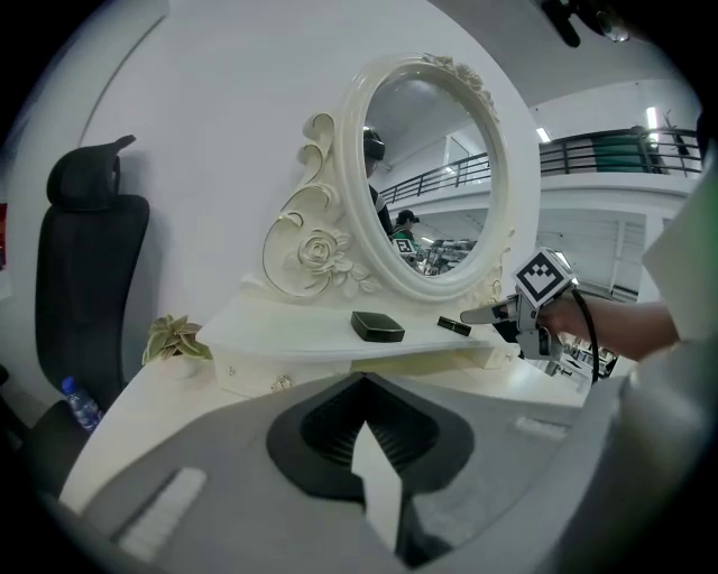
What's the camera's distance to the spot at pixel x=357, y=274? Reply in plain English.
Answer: Roughly 30.1 centimetres.
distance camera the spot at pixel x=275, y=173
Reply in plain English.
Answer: Its depth is about 24.5 centimetres.
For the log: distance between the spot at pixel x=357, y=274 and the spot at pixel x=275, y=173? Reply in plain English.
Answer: I get 23.5 centimetres.
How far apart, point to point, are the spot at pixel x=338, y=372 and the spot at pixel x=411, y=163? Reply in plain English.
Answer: Straight line: 602.6 centimetres.
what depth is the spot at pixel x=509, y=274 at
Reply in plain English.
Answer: The depth is 47.0 centimetres.
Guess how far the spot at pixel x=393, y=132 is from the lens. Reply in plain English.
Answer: The depth is 358.0 centimetres.
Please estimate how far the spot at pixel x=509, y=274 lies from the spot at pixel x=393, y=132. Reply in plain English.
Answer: Roughly 524.2 centimetres in a straight line.
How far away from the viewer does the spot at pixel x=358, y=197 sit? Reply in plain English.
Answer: Roughly 25.1 centimetres.
